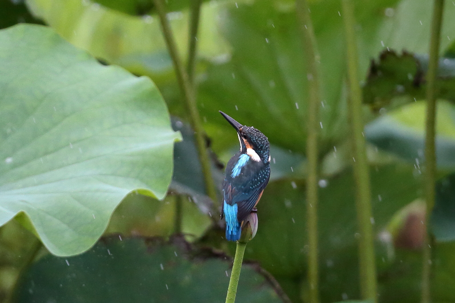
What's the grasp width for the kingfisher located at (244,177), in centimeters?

Around 4.9 centimeters, I'd say.

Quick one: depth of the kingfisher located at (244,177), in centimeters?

80.0 centimeters from the camera.

